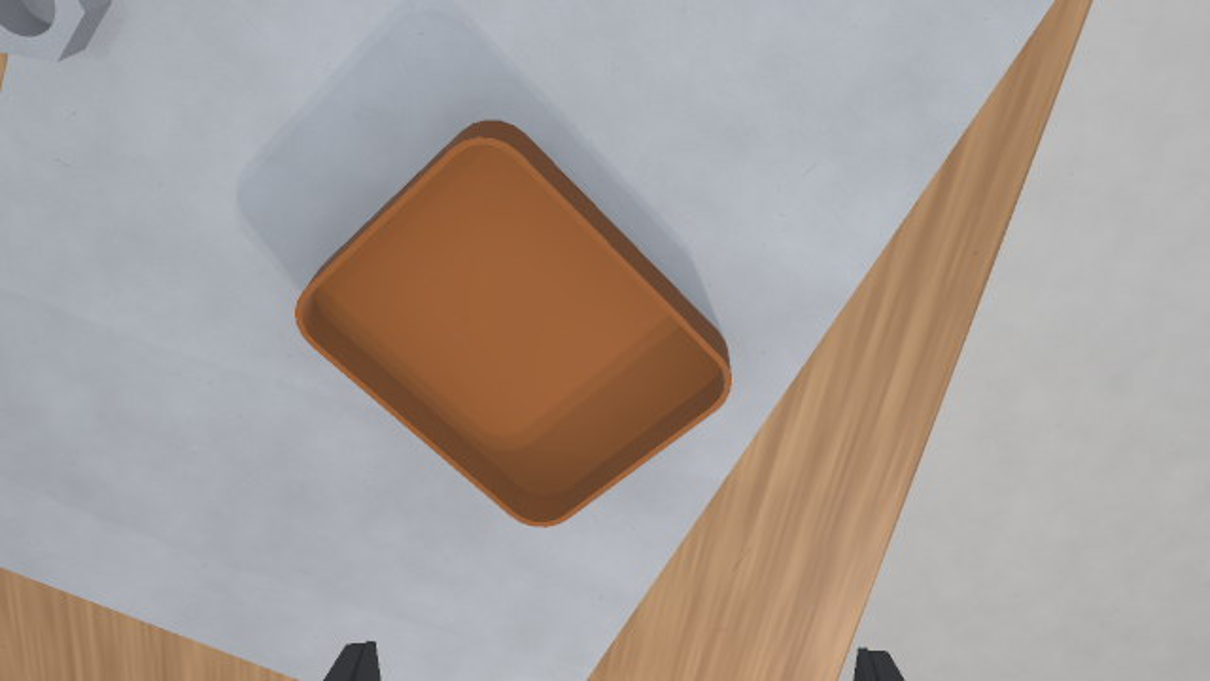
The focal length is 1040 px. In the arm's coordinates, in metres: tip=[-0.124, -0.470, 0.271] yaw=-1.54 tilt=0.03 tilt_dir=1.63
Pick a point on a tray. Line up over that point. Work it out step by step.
Tray: pixel (515, 328)
Where the gripper would land: (645, 96)
Gap right in the image ≈ -0.052 m
Gap up in the image ≈ -0.095 m
Image right, in the arm's axes = (cos(yaw), sin(yaw)) = (cos(-1.54), sin(-1.54)) = (0.031, -1.000)
Image up, in the arm's axes = (-sin(yaw), cos(yaw)) = (1.000, 0.031)
Move = gap right * image right + gap up * image up = -0.052 * (0.031, -1.000) + (-0.095) * (1.000, 0.031) = (-0.097, 0.049) m
New position = tip + move = (-0.124, -0.470) + (-0.097, 0.049) = (-0.221, -0.421) m
Distance to move = sqrt((-0.097)^2 + 0.049^2) = 0.109 m
Already lined up (within 0.02 m)? 0.109 >= 0.02, so no
